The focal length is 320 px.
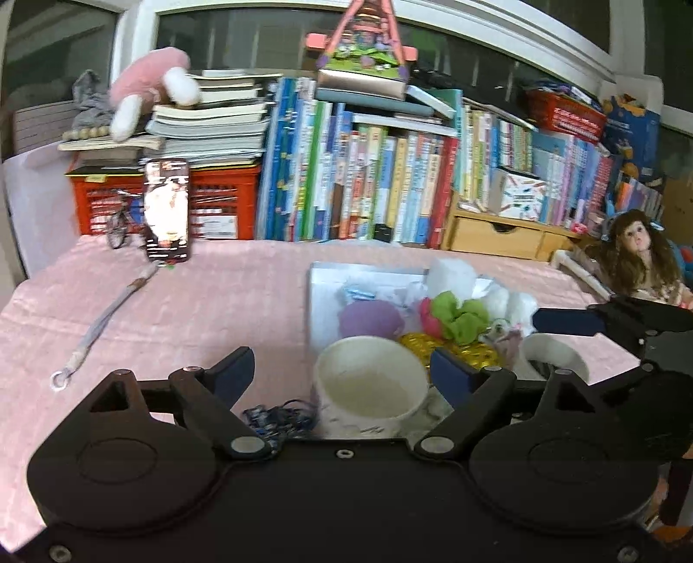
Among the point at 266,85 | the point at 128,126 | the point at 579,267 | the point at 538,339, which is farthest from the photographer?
the point at 579,267

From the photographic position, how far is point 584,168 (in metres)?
0.621

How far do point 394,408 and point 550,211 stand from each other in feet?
2.172

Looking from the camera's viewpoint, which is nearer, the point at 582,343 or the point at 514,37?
the point at 582,343

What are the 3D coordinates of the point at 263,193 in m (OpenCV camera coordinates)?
(-0.142, -0.138, 0.537)

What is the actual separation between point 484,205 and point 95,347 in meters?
0.744

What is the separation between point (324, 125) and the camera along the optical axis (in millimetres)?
516

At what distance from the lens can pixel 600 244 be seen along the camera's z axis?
1.736 ft

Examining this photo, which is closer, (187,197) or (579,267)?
(187,197)

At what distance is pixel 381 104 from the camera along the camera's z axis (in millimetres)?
515

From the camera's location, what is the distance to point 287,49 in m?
0.656

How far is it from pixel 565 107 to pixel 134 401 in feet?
2.861

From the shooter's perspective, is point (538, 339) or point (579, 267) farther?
point (579, 267)

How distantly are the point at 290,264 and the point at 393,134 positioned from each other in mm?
308

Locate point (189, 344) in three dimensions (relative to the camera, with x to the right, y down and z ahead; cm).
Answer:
(-16.8, 7.7, 31.5)

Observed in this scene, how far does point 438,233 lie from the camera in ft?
2.053

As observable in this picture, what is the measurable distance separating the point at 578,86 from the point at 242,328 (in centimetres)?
103.5

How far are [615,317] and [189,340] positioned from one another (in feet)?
1.271

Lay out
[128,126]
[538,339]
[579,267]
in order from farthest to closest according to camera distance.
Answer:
[579,267]
[128,126]
[538,339]

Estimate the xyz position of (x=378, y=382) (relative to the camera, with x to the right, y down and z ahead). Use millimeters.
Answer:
(25, 81, 230)

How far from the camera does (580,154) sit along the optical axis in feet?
1.965

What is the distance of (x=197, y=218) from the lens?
0.516 metres

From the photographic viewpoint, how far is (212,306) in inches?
14.99
